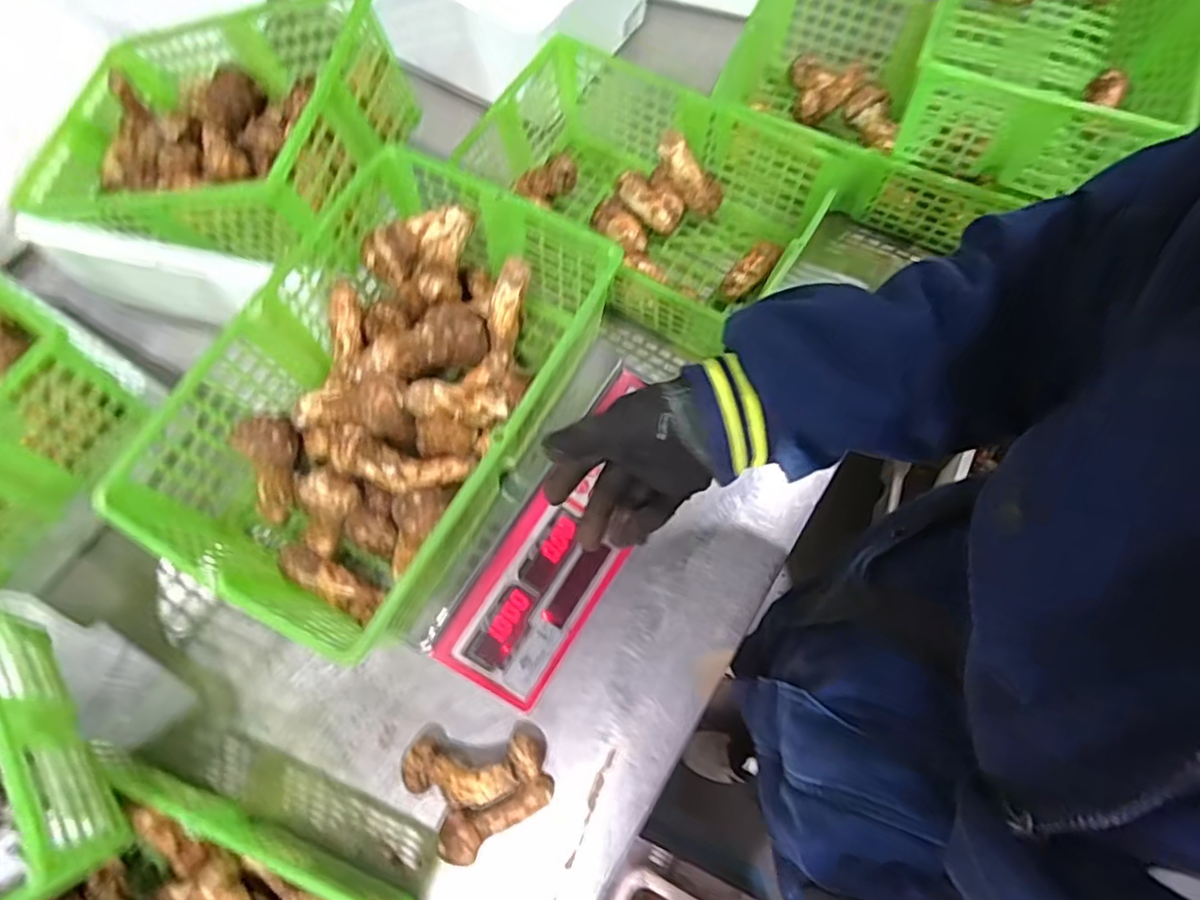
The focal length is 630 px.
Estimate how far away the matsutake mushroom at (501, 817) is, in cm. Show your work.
Edge pixels: (440, 858), (547, 774)
Physical size ~ 11.4 cm
Apparent size = sqrt((547 - 440)**2 + (858 - 774)**2) = 136 px
Distance = focal length * physical size / apparent size = 630 * 11.4 / 136 = 52.8 cm
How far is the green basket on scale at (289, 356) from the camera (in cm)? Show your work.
Edge pixels: (518, 197), (219, 599)
Physical size ~ 38.0 cm
Apparent size = sqrt((518 - 219)**2 + (599 - 197)**2) = 501 px
Distance = focal length * physical size / apparent size = 630 * 38.0 / 501 = 47.8 cm
